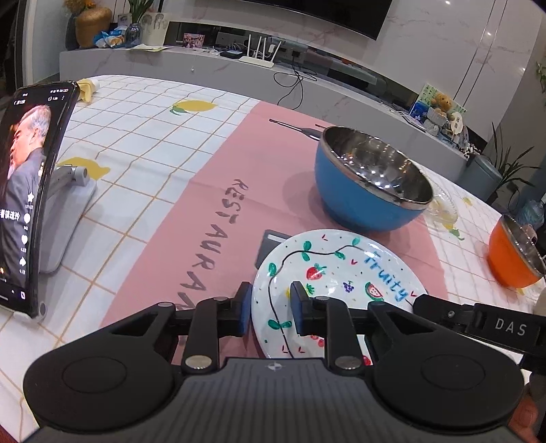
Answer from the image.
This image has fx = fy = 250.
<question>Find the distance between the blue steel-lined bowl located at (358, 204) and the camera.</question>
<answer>~20.7 centimeters</answer>
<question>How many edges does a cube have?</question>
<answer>Twelve edges</answer>
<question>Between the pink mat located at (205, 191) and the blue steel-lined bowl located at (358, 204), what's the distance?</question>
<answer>~14.2 centimeters</answer>
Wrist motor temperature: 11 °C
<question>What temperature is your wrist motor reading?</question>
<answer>11 °C</answer>
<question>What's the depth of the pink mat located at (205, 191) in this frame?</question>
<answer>~23.7 centimeters</answer>
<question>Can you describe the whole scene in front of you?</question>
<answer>I'm looking at a table with a white grid-patterned cloth and a pink runner, with my black gripper at the bottom of the view. A white plate with colourful decorations is by the gripper, with a blue metal-lined bowl behind it and an orange one off to the right. Farther back there is a long ledge holding plants, cables and small items.</answer>
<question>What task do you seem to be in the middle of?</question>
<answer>I seem to be handling a decorated plate at a dining table, perhaps to set it down or pick it up.</answer>
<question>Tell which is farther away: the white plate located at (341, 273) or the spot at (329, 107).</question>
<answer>The spot at (329, 107)</answer>
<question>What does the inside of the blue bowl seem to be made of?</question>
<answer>Shiny metal, likely steel</answer>
